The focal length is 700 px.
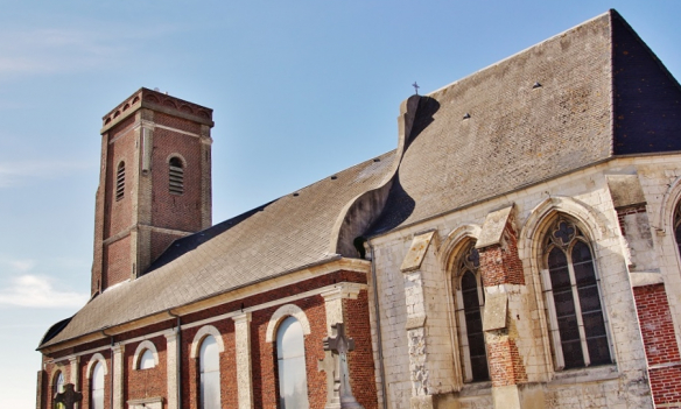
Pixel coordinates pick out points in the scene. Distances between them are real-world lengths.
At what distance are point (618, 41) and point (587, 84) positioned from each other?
1412 millimetres

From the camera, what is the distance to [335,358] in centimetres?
1227

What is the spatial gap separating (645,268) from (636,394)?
2102 millimetres

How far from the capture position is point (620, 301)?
475 inches

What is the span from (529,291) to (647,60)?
5.93 metres

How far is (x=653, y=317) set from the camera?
11215 millimetres

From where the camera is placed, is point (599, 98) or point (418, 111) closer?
point (599, 98)

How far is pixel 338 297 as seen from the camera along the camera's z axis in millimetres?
15735

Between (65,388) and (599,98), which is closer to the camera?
(599,98)

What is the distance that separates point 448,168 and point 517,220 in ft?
10.8

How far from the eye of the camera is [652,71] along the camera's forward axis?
14.8m

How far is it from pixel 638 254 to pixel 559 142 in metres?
3.39

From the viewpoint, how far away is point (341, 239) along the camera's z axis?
642 inches

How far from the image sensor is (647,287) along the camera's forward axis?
1134 centimetres

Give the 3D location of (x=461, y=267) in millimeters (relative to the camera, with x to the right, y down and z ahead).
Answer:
(2592, 1351, 15035)

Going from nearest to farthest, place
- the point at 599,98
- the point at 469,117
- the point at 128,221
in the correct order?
the point at 599,98 → the point at 469,117 → the point at 128,221

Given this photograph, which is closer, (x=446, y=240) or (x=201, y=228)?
(x=446, y=240)

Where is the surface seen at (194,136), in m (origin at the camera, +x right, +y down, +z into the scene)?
(-6.49, -3.00, 31.18)

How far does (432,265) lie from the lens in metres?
14.9

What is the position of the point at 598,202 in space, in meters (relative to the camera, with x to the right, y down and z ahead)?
(4.68, -0.04, 12.61)

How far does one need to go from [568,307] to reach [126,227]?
20.5m

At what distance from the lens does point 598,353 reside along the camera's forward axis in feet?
41.2

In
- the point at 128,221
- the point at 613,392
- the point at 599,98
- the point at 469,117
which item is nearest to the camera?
the point at 613,392
